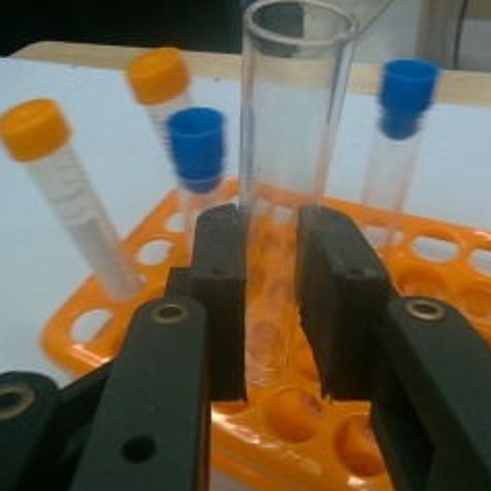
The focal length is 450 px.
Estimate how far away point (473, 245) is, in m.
0.18
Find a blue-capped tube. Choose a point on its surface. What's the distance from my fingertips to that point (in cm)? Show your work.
Where the fingertips would meet: at (272, 283), depth: about 11.2 cm
Blue-capped tube: at (411, 75), depth: about 12.7 cm
Ahead = object depth - fingertip depth = 12.7 - 11.2 = 1.5 cm
Right of the fingertips: about 4.0 cm
Down from the fingertips: about -5.8 cm
Distance = sqrt(ahead^2 + right^2 + down^2) = sqrt(1.5^2 + 4.0^2 + (-5.8)^2) = 7.2 cm
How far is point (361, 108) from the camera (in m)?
0.36
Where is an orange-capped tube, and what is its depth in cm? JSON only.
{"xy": [32, 129], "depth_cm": 13.4}
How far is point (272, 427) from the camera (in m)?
0.14
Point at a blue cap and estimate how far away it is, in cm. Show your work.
Pixel: (197, 127)
Edge pixels: (196, 108), (196, 191)
Apparent size = 191 - 108 = 83 px
True size: about 2.3 cm
Distance from the camera = focal length * true size / apparent size = 450 * 2.3 / 83 = 12.5 cm
